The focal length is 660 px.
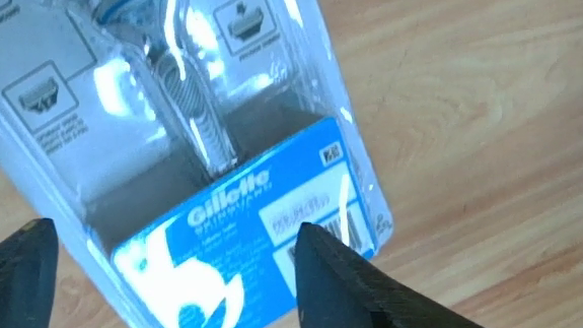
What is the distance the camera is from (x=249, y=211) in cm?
20.4

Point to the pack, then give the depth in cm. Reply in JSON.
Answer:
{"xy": [108, 59], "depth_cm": 17.6}

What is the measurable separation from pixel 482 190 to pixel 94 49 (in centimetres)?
17.5

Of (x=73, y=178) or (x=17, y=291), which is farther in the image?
(x=73, y=178)

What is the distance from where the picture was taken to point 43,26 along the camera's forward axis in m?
0.161

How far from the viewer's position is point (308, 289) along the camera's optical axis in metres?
0.133

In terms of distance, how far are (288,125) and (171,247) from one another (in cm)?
5.4

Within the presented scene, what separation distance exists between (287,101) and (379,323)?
125 millimetres

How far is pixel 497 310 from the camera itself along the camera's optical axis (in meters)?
0.335

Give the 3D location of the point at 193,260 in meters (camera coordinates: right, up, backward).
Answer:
(-0.031, -0.030, -0.202)

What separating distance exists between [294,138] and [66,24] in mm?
73

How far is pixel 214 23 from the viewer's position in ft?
0.607

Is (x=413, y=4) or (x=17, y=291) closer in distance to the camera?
(x=17, y=291)

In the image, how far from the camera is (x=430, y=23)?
22.6cm

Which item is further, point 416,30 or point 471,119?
point 471,119

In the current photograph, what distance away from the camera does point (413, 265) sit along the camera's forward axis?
0.287 m

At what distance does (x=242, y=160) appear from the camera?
206mm

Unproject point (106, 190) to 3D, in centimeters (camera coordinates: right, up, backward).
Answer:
(-5.7, -0.8, -19.6)
